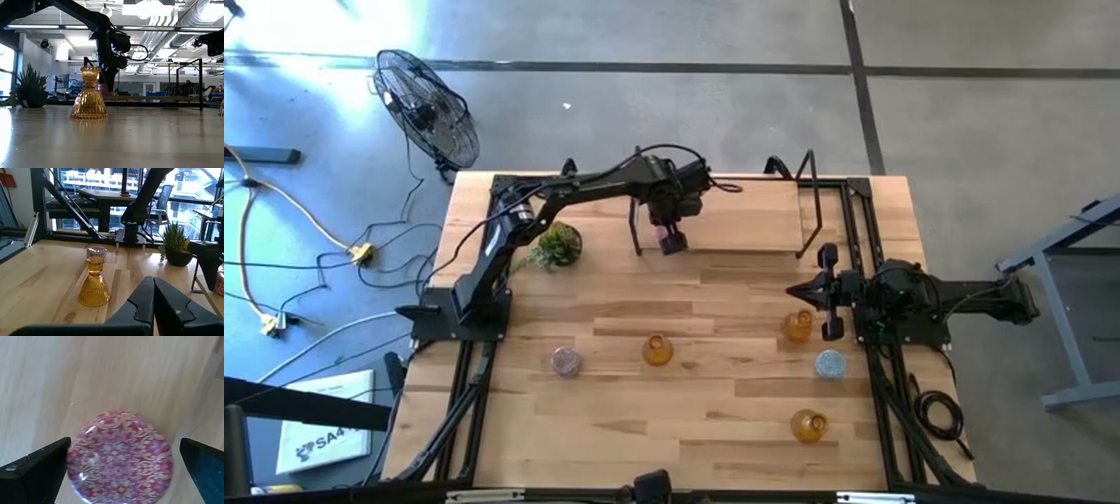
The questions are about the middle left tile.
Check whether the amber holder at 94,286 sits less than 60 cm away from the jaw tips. yes
